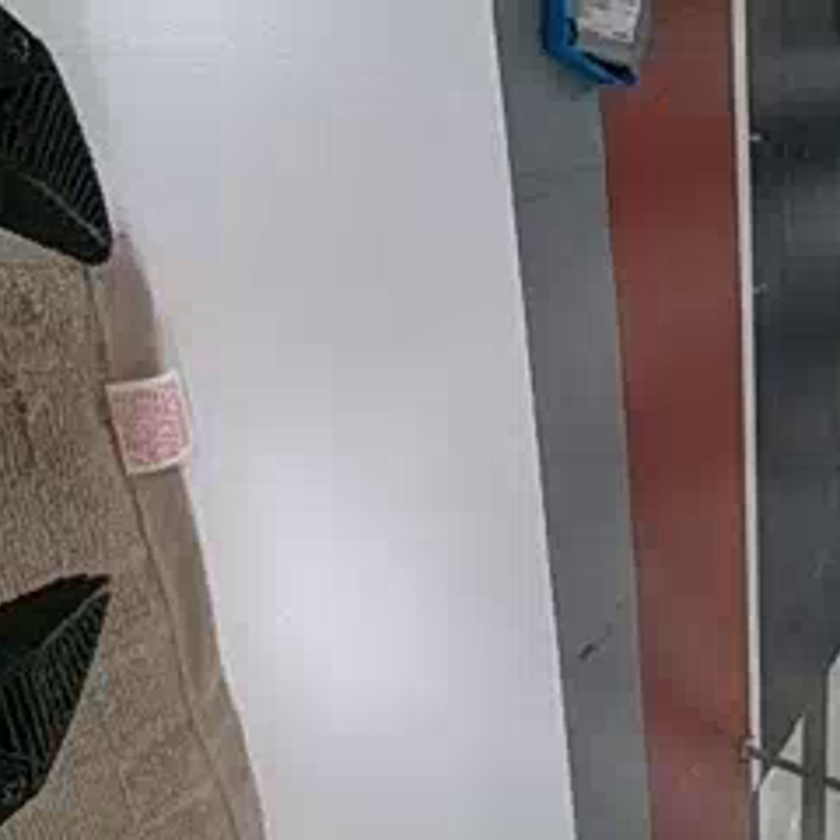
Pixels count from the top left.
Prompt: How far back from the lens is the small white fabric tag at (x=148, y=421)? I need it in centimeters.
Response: 21.6 cm

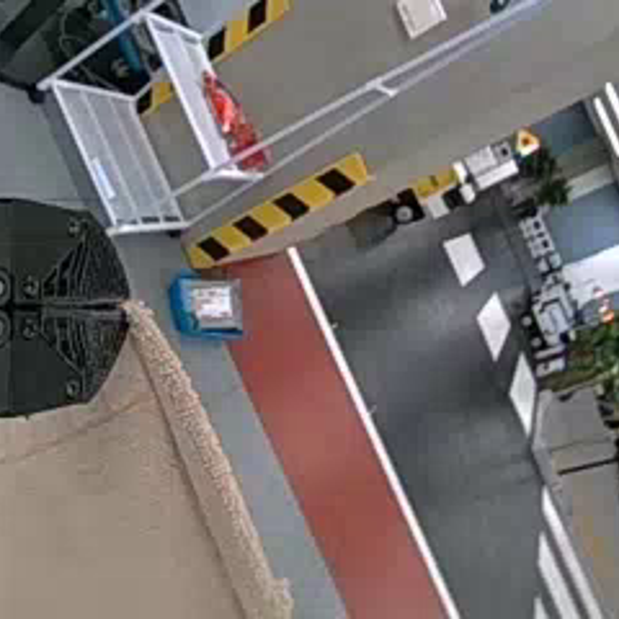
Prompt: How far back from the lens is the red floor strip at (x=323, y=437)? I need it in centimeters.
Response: 257.3 cm

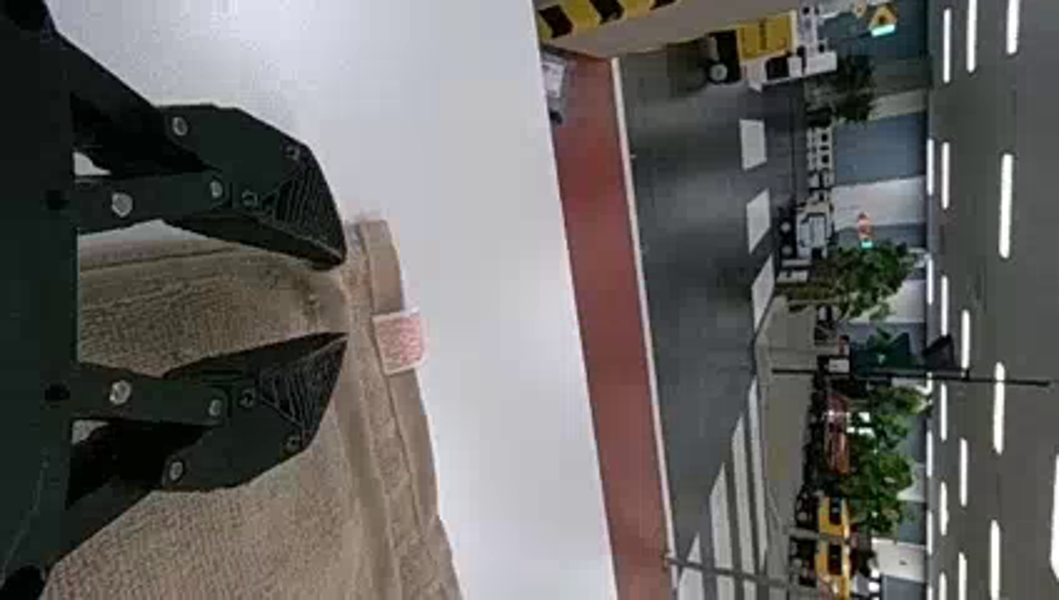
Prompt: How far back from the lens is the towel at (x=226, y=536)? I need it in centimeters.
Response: 18.3 cm

